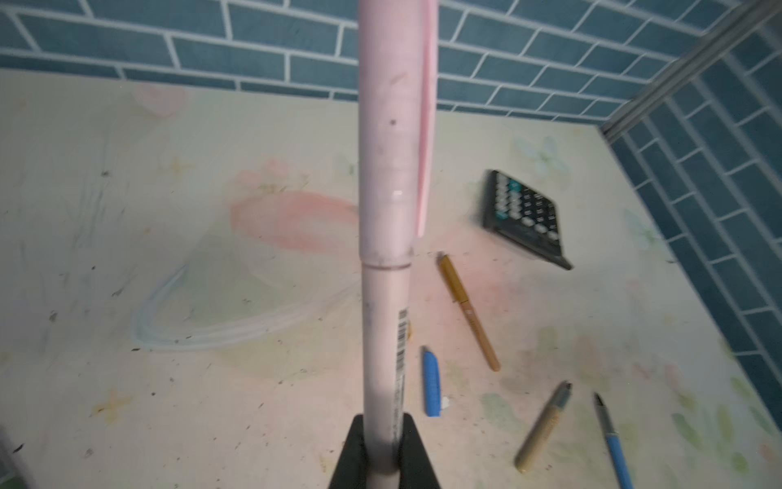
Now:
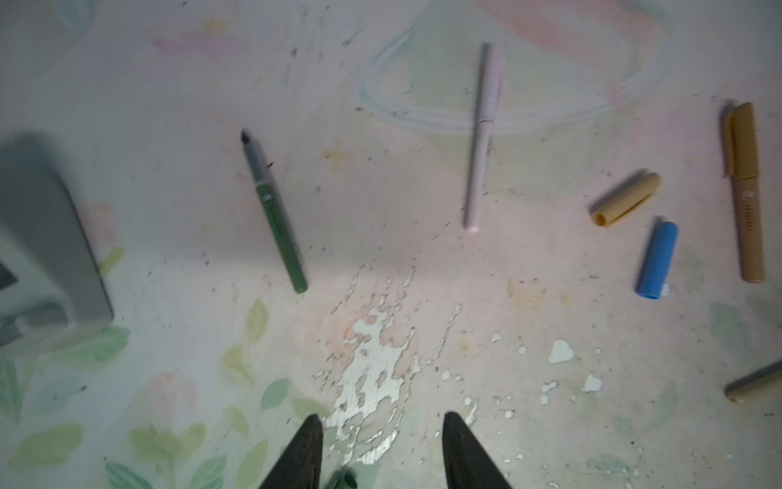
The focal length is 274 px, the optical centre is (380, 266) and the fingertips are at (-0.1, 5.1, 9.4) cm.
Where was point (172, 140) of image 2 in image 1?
out of view
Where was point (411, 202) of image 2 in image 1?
[206, 421]
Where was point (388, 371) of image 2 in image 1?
out of view
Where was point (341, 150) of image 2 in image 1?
[117, 398]
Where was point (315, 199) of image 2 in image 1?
[85, 465]
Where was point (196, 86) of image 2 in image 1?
out of view
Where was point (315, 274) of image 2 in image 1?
out of view
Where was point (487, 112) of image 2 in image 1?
[265, 315]
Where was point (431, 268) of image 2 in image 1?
[239, 480]
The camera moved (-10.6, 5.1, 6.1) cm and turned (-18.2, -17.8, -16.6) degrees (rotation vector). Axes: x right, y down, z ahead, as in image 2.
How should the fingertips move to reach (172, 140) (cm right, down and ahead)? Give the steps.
Same point in image 1: out of view, so can't triangulate
Estimated depth ≈ 21.2 cm
Right of the camera ≈ -16.1 cm
Down from the camera ≈ -9.2 cm
From the fingertips = (right, down, depth) - fingertips = (-16.1, -9.2, 21.2) - (-0.1, 5.1, 9.4) = (-16.0, -14.3, 11.8) cm
Between the fingers? no
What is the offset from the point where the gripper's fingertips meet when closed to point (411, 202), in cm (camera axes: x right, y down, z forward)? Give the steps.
Same point in image 1: (206, 421)
Lens distortion: small
Corrected for the turn = (206, 421) rotated by (18.2, 17.8, 16.6) degrees = (300, 277)
Disparity in x = 300 - 411 = -111 px
Pixels from centre = 300 - 380 = -80 px
Depth = (focal length · move right - pixels from centre · move ahead) / disparity = (274 · (-10.6) - (-80) · 6.1) / (-111) = (-2904.4 - (-488)) / (-111) = -2416.4 / (-111) = 21.8 cm
Right of the camera ≈ 2.4 cm
Down from the camera ≈ -4.7 cm
From the fingertips = (right, down, depth) - fingertips = (2.4, -4.7, 21.8) - (-0.1, 5.1, 9.4) = (2.5, -9.8, 12.4) cm
Between the fingers? no
